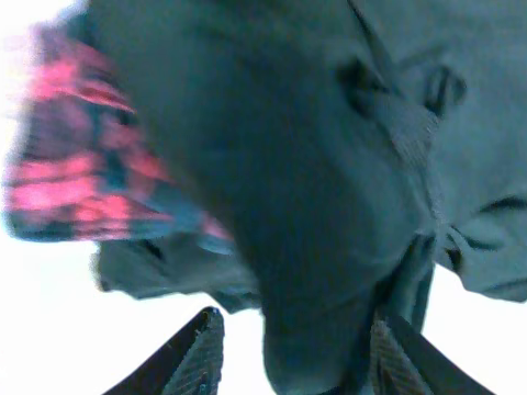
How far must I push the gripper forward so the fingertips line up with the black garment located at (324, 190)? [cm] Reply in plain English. The remaining forward travel before the fingers are even with the black garment located at (324, 190) is 6.7 centimetres.
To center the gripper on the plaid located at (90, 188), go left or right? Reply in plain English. Aligning the TCP with the plaid located at (90, 188) requires a shift to the left.
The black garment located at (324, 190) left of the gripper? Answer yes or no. no
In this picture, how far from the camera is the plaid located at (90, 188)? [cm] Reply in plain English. In this image, the depth of the plaid located at (90, 188) is roughly 17.2 centimetres.
